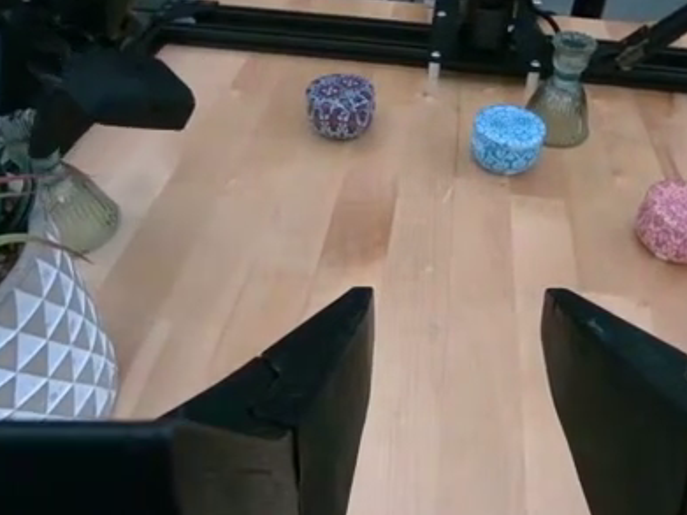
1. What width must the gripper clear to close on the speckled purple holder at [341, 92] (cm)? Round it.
6 cm
